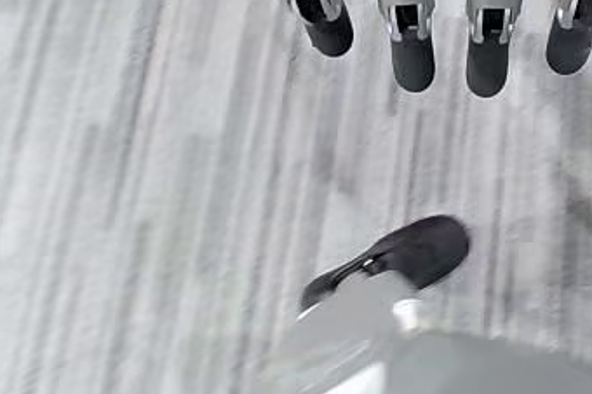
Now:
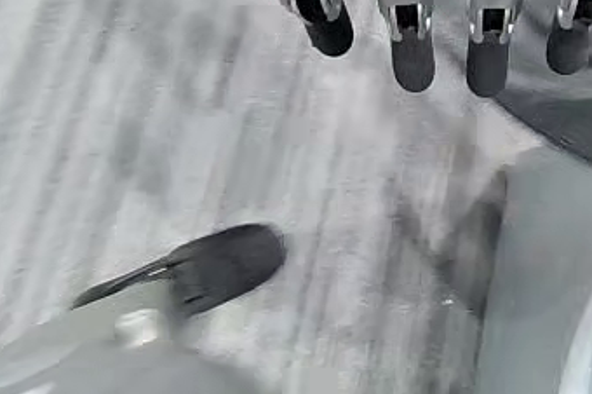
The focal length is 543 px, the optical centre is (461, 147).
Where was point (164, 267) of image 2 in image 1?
[371, 258]
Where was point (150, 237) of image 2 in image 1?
[354, 233]
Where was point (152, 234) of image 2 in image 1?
[355, 229]
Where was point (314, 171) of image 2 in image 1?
[486, 162]
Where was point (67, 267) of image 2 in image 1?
[293, 262]
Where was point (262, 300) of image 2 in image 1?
[454, 285]
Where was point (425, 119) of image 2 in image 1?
[585, 103]
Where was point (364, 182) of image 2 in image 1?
[534, 168]
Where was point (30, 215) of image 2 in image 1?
[257, 222]
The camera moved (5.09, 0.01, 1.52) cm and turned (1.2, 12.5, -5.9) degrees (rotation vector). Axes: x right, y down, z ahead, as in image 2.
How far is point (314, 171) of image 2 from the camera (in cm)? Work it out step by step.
In image 1: (486, 162)
Lens distortion: small
Corrected for the turn = (486, 162) rotated by (-1.2, -12.5, 5.9) degrees = (364, 170)
Shift in x = 364 - 314 = 50 px
Pixels from centre = 364 - 461 = -97 px
Depth = (focal length × move right - pixels from centre × move ahead) / shift = (543 × 5.09 - (-97) × 1.52) / 50 = (2763.87 - (-147.44)) / 50 = 2911.31 / 50 = 58.2 cm
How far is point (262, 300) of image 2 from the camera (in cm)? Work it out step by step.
In image 1: (454, 285)
Lens distortion: small
Corrected for the turn = (454, 285) rotated by (-1.2, -12.5, 5.9) degrees = (318, 294)
Shift in x = 318 - 262 = 56 px
Pixels from centre = 318 - 461 = -143 px
Depth = (focal length × move right - pixels from centre × move ahead) / shift = (543 × 5.09 - (-143) × 1.52) / 56 = (2763.87 - (-217.36)) / 56 = 2981.23 / 56 = 53.2 cm
